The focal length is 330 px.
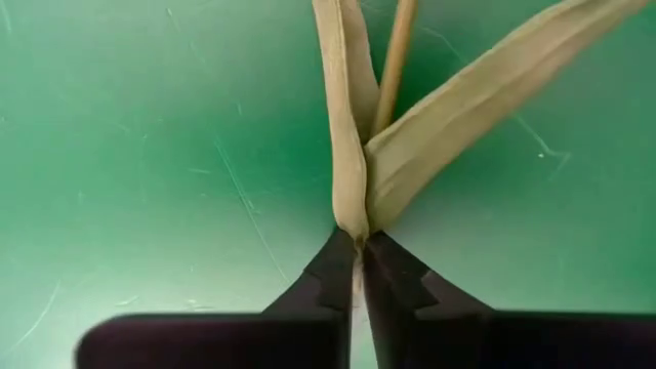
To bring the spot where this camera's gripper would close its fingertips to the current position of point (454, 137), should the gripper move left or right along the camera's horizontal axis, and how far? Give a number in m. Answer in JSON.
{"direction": "right", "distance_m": 0.025}

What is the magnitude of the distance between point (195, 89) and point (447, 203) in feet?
0.247

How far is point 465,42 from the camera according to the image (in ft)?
0.282

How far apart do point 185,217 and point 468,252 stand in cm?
8.5

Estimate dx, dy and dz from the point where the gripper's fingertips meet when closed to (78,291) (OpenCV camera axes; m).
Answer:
(-0.093, 0.017, 0.000)

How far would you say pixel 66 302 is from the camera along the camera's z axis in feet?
0.365

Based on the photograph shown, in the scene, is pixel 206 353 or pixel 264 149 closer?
pixel 206 353

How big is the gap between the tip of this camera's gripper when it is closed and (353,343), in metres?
0.035

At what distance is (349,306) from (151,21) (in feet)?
0.264

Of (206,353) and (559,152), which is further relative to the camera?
(559,152)

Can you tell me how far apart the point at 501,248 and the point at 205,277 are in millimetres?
91

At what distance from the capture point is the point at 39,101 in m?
0.089

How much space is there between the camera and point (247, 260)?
0.103 meters

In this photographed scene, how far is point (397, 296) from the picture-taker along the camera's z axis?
6.6 centimetres

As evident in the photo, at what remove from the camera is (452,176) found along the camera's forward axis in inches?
3.76

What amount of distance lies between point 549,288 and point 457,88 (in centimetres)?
6.9

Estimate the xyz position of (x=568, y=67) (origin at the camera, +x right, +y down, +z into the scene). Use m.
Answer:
(0.062, -0.030, 0.085)

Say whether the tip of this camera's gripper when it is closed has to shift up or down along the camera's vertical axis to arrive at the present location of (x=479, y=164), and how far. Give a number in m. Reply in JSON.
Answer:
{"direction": "up", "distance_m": 0.024}

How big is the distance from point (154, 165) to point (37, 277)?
0.197 feet

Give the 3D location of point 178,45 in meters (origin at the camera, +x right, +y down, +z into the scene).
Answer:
(-0.037, -0.034, 0.082)

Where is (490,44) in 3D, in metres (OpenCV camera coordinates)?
(0.043, -0.036, 0.086)

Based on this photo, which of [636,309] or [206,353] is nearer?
[206,353]

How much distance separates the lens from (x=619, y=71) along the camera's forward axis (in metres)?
0.082

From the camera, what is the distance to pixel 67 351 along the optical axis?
12.0cm

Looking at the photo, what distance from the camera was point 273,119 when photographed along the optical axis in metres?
0.088
